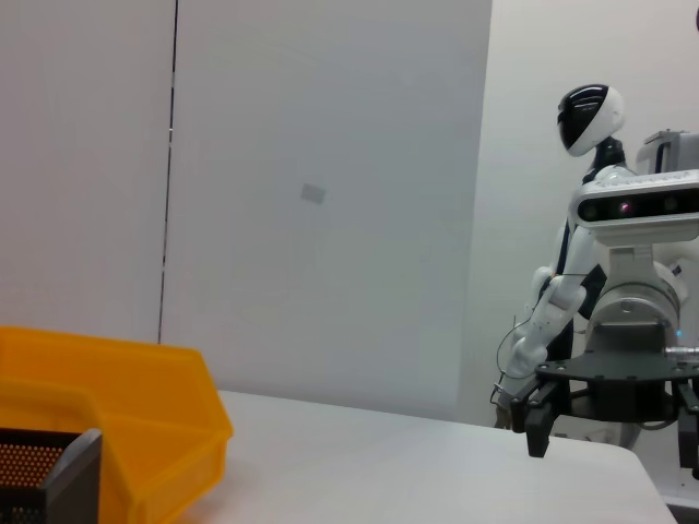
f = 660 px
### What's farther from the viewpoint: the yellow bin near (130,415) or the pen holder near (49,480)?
the yellow bin

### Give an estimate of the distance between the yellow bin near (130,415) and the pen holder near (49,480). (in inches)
9.5 inches

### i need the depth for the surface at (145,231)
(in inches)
33.2 inches

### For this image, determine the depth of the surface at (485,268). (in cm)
247.2 centimeters

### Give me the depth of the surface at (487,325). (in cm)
248.6 centimeters

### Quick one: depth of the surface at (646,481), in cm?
64.4 centimeters

